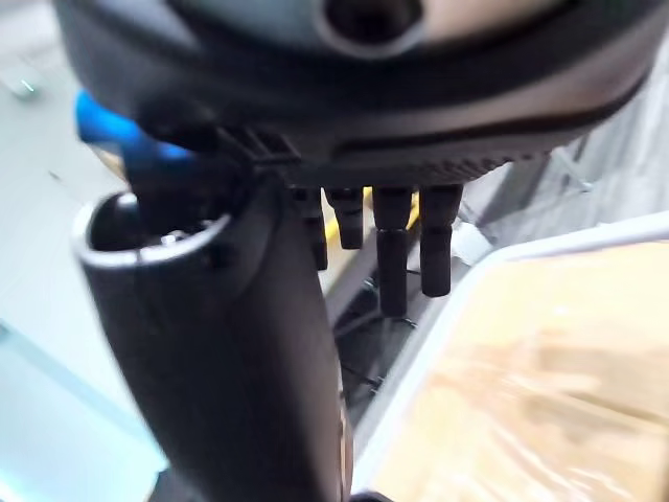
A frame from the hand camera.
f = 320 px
In this image, the depth of pixel <320, 471> is roughly 6.5cm.
Of pixel <601, 318> and pixel <290, 312>, the one farther from the camera is pixel <601, 318>.
Along the camera's viewing axis, pixel <251, 294> is 4.5cm out.
Of pixel <481, 435> and pixel <546, 71>, nearest the camera position is pixel <546, 71>.
The distance between the lens and pixel <422, 417> is 21.6cm.
